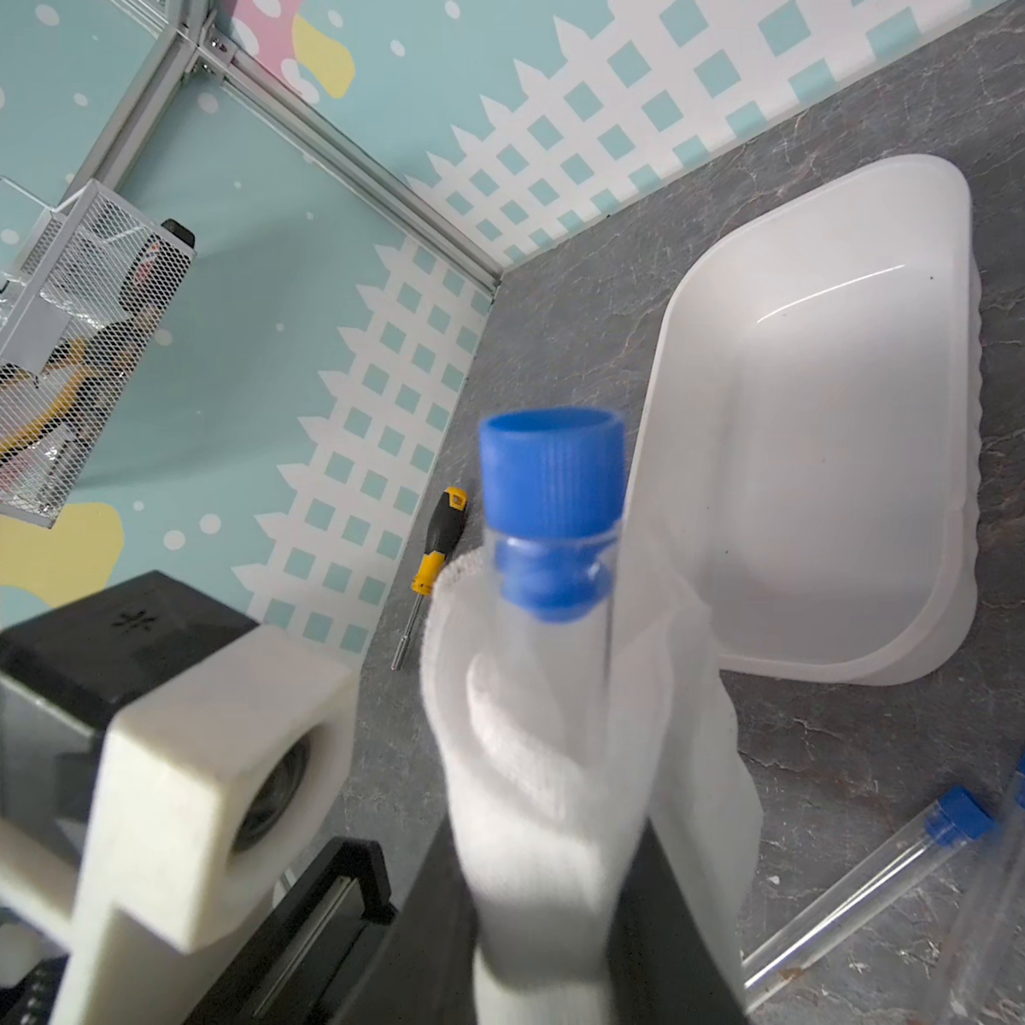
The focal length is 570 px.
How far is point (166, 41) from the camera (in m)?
0.594
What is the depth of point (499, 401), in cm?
65.4
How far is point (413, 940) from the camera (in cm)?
6.3
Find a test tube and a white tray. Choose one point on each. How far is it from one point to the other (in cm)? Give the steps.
Test tube: pixel (951, 823), depth ≈ 21.7 cm
White tray: pixel (802, 482), depth ≈ 32.7 cm
Difference across the image ≈ 12.4 cm
Depth difference = 32.7 - 21.7 = 11.0 cm
Distance = √(difference across the image² + depth difference²) = √(12.4² + 11.0²) = 16.6 cm
